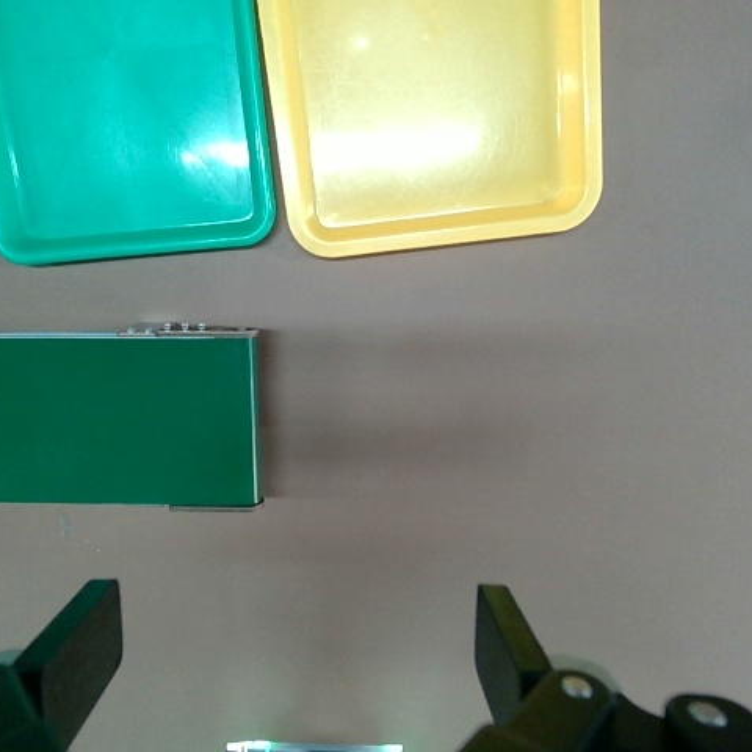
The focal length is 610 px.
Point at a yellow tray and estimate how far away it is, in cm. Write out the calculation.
Position in the image: (439, 121)
Endpoints: (276, 128), (600, 128)
Apparent size = 600 - 276 = 324 px
True size ≈ 26.8 cm
Depth = focal length · true size / apparent size = 610 · 26.8 / 324 = 50.5 cm
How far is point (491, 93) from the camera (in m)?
0.510
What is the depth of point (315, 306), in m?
0.557
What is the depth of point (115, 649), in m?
0.145
